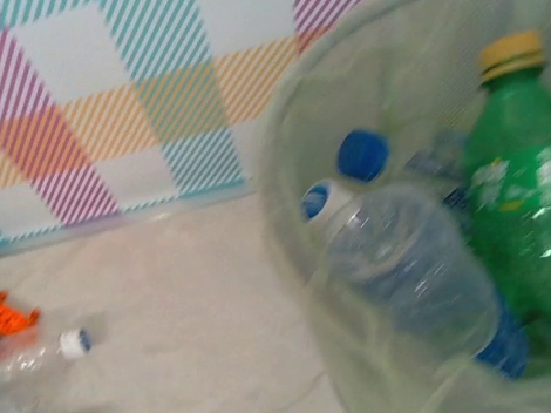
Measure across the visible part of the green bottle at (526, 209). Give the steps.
True size ≈ 15.9 cm
Endpoints: (526, 31), (526, 322)
Size in the image = 322 - 31 = 291 px
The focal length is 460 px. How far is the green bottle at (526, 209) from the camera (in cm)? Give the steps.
Depth = focal length × true size / size in the image = 460 × 15.9 / 291 = 25.1 cm
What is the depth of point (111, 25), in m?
0.431
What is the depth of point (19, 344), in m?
0.500
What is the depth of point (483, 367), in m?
0.149
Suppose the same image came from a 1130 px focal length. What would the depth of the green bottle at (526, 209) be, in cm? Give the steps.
Depth = focal length × true size / size in the image = 1130 × 15.9 / 291 = 61.7 cm
